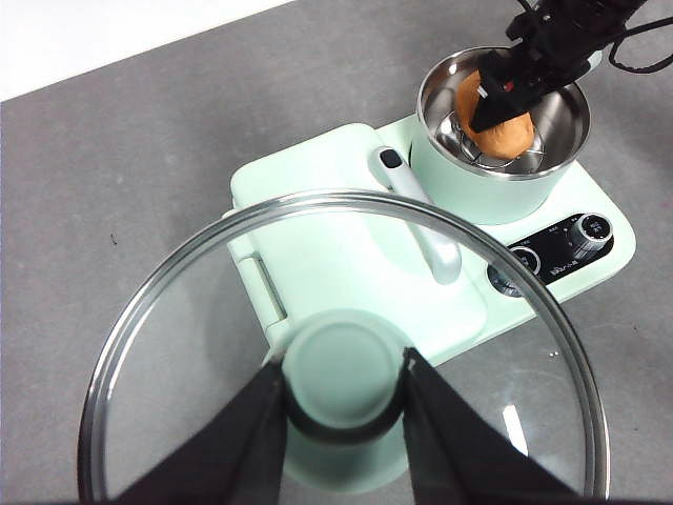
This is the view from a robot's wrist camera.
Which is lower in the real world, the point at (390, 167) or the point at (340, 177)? The point at (340, 177).
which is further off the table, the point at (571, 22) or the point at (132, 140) The point at (571, 22).
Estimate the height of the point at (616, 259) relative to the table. 5.7 cm.
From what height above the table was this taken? 48.2 cm.
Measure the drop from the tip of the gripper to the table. 35.9 cm.
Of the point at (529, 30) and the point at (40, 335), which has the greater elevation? The point at (529, 30).
